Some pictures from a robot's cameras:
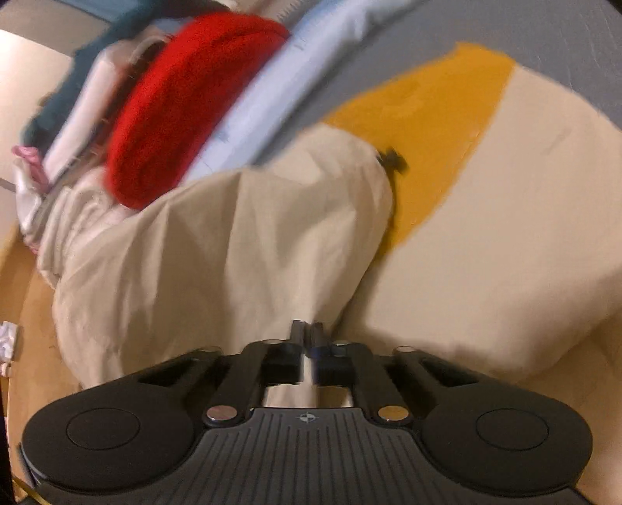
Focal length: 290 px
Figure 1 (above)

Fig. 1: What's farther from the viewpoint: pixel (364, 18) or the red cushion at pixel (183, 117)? That would be the red cushion at pixel (183, 117).
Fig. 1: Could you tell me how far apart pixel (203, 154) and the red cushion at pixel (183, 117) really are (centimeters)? Roughly 10.4 cm in a straight line.
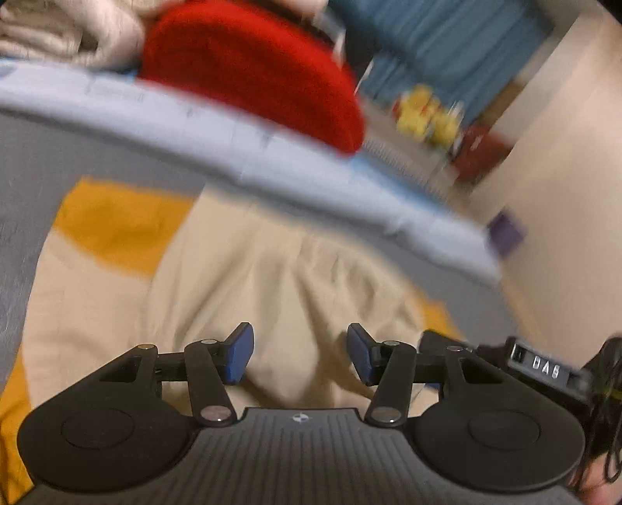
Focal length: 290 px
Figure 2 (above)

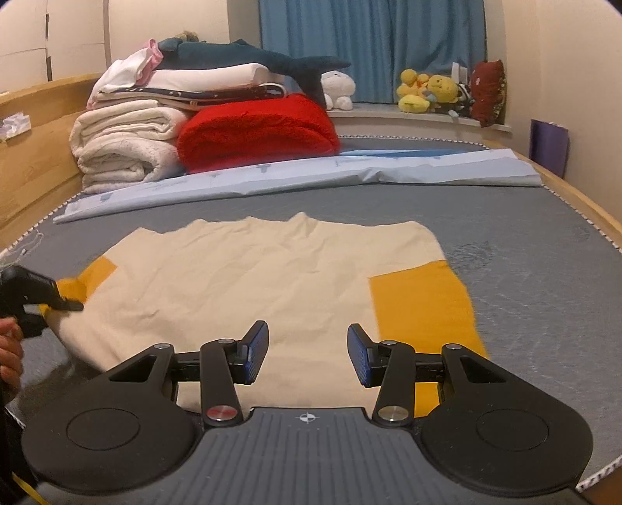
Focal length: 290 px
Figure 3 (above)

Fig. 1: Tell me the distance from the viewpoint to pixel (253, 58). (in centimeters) Depth: 50.3 cm.
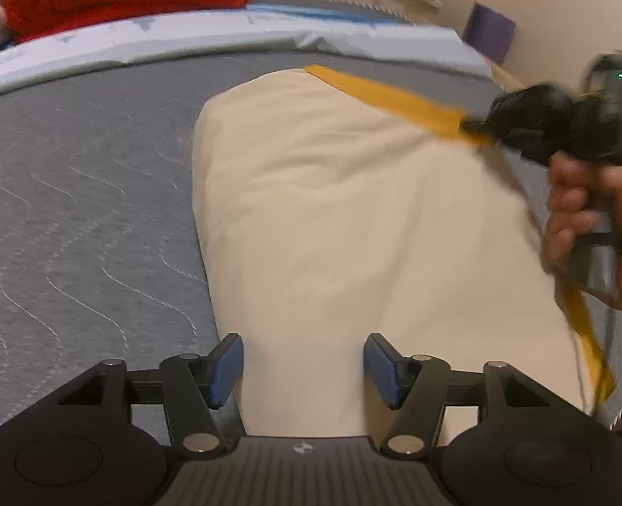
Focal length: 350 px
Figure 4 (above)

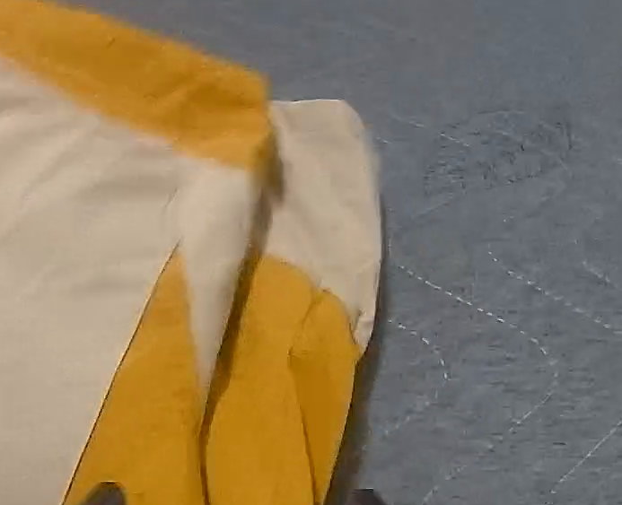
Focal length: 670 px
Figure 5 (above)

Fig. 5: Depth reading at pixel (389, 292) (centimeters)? Around 31.8 cm.
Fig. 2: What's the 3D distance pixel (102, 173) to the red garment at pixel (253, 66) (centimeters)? approx 37.5 cm
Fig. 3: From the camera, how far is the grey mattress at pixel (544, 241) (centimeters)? Approximately 50.9 cm.
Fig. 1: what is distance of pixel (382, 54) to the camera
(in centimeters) Pixel (382, 54) sits about 32.4 cm away.
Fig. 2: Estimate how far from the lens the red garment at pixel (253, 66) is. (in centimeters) Roughly 49.0 cm.
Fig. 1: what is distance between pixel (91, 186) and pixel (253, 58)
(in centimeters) roughly 58.8 cm
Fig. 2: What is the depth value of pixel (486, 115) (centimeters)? The camera is 165.9 cm from pixel (486, 115).
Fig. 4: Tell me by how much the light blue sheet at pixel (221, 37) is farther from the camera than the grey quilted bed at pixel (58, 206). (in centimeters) Roughly 30.5 cm.
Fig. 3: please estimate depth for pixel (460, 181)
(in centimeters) It's 80.2 cm away.
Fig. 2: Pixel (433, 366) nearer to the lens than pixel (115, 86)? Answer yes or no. Yes.
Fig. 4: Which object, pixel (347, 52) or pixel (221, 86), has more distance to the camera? Pixel (347, 52) is deeper.
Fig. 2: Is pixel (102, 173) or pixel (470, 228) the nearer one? The nearer one is pixel (102, 173).
